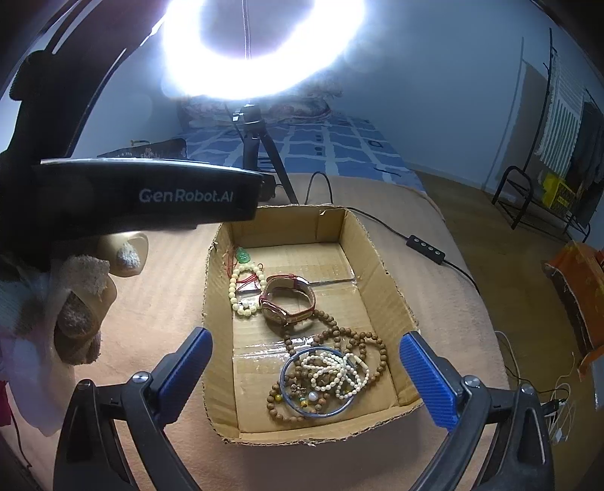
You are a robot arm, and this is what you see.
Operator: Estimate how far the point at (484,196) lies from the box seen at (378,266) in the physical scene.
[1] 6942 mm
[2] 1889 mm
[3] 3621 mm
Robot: 2
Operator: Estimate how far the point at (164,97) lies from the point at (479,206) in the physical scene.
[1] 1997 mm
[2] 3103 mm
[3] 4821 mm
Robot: 1
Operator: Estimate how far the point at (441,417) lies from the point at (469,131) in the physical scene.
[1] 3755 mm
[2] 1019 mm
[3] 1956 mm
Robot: 3
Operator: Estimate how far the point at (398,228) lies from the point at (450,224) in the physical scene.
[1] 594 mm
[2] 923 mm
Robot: 2
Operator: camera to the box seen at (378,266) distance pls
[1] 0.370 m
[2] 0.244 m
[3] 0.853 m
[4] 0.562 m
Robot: 2
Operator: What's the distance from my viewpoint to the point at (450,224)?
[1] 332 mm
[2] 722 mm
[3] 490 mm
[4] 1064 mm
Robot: 4
